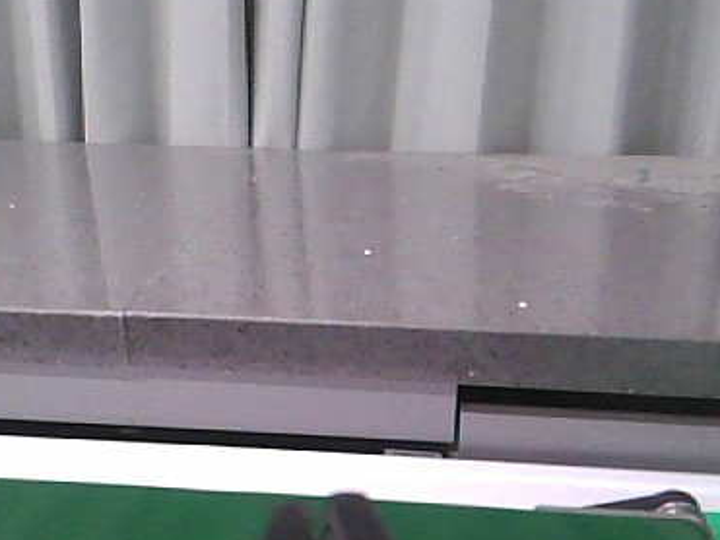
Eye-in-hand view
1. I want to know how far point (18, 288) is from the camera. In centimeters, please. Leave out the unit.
66.6
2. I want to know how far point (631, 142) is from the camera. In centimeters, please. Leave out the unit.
121.9
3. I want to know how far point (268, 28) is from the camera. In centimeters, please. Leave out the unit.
118.4
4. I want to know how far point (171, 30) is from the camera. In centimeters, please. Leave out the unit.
120.8
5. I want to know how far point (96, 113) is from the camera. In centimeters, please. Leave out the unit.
124.6
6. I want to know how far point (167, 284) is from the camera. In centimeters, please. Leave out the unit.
68.0
